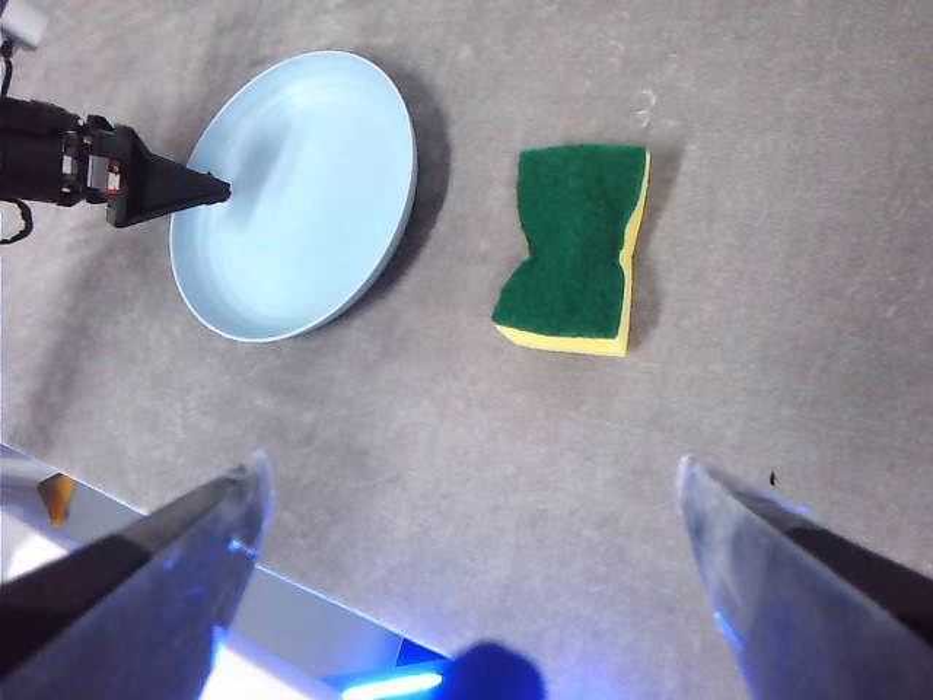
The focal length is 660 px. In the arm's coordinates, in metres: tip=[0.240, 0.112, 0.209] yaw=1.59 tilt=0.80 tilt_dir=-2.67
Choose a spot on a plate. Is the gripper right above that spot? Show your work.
Plate: pixel (293, 191)
Where the gripper would land: (651, 533)
Offset right in the image ≈ -0.222 m
Offset up in the image ≈ 0.229 m
Image right, in the arm's axes = (cos(yaw), sin(yaw)) = (cos(1.59), sin(1.59)) = (-0.019, 1.000)
Image up, in the arm's axes = (-sin(yaw), cos(yaw)) = (-1.000, -0.019)
Move = offset right * image right + offset up * image up = -0.222 * (-0.019, 1.000) + 0.229 * (-1.000, -0.019) = (-0.225, -0.226) m
New position = tip + move = (0.240, 0.112) + (-0.225, -0.226) = (0.015, -0.114) m
Length of the move = sqrt((-0.225)^2 + (-0.226)^2) = 0.319 m
Lined up (within 0.02 m)? 0.319 >= 0.02, so no
